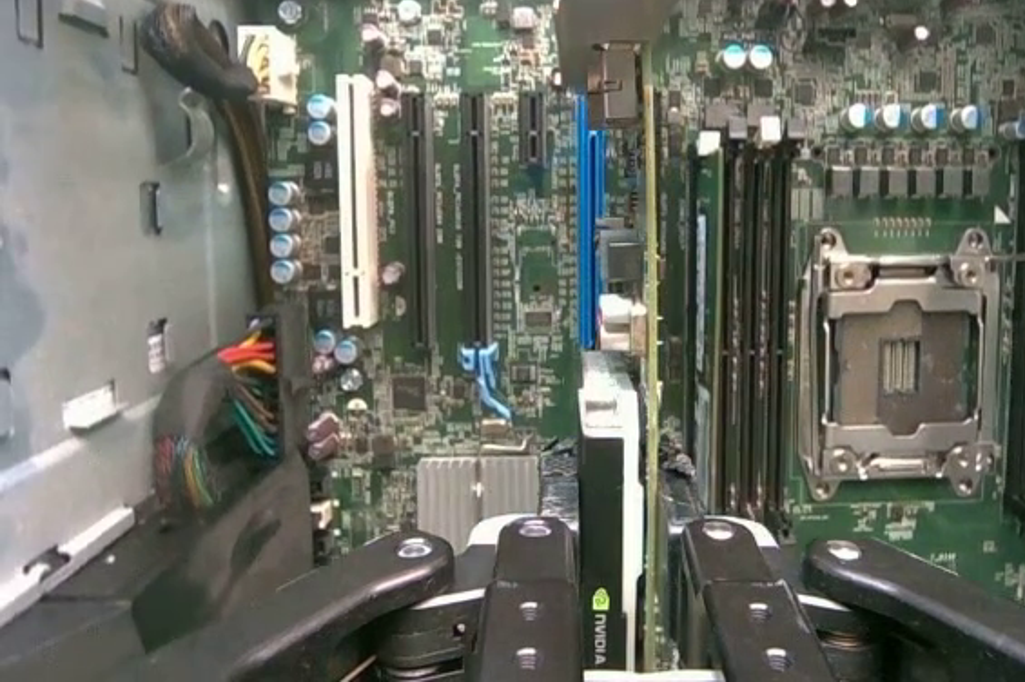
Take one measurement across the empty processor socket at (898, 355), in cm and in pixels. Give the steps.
Physical size ≈ 8.3 cm
Edge pixels: (898, 256), (898, 477)
Size in pixels = 477 - 256 = 221 px
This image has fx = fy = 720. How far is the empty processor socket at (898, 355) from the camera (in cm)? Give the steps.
Depth = focal length × physical size / size in pixels = 720 × 8.3 / 221 = 27.0 cm
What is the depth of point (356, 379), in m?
0.259
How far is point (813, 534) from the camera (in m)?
0.272
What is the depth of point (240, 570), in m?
0.189
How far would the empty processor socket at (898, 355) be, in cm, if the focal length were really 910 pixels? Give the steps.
Depth = focal length × physical size / size in pixels = 910 × 8.3 / 221 = 34.2 cm
